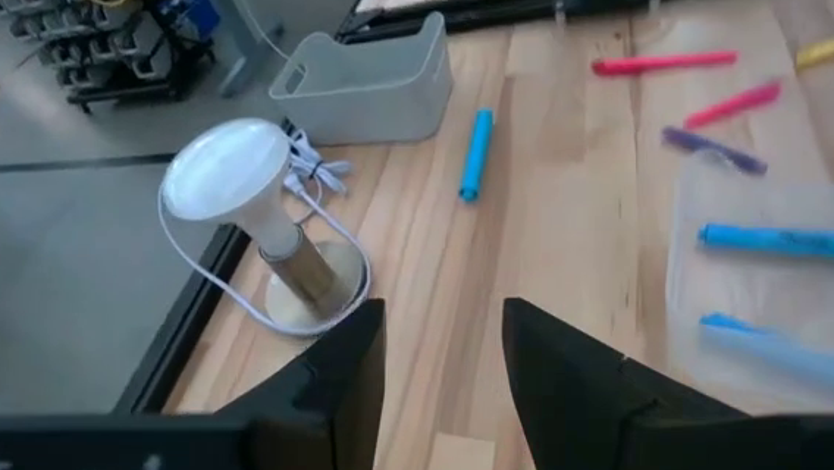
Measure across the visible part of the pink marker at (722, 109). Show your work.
Actual size ≈ 8.9 cm
Edges: (685, 123), (780, 88)
Apparent size = √((780 - 685)² + (123 - 88)²) = 101 px
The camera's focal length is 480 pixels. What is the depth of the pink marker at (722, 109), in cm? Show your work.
Distance = focal length × actual size / apparent size = 480 × 8.9 / 101 = 42.3 cm
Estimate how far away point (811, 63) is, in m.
0.438
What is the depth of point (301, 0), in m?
3.163
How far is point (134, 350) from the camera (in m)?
1.713
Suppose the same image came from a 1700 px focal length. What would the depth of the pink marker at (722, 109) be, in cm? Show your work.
Distance = focal length × actual size / apparent size = 1700 × 8.9 / 101 = 149.8 cm
